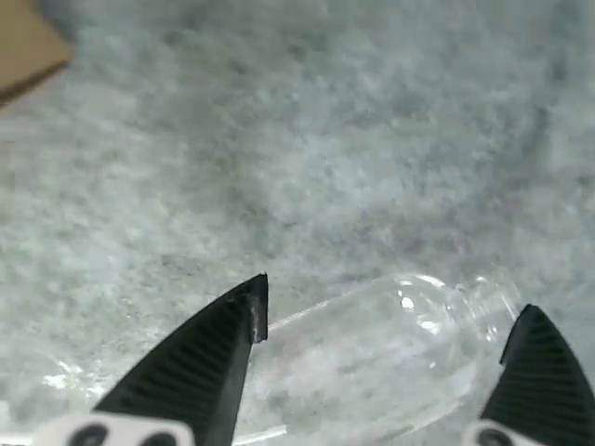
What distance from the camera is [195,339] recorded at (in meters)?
0.100

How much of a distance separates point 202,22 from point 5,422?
0.564ft

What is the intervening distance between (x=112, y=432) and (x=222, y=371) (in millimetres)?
26

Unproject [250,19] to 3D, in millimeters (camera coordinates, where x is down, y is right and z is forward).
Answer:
(-50, -14, 103)

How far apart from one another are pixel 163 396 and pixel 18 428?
13.2 cm

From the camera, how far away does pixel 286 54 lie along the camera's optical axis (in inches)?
4.24

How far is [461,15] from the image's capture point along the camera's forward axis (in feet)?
0.355

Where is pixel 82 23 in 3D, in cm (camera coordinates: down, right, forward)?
(-4.8, -5.4, 10.1)

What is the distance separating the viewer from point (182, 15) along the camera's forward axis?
0.102 metres

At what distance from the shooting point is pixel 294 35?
0.346 feet

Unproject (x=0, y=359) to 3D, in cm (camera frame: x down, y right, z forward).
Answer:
(4.9, -11.1, 15.1)

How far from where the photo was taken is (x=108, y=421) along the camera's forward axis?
0.074 metres

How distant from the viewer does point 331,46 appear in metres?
0.108

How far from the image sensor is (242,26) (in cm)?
10.4

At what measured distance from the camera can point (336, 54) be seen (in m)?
0.109
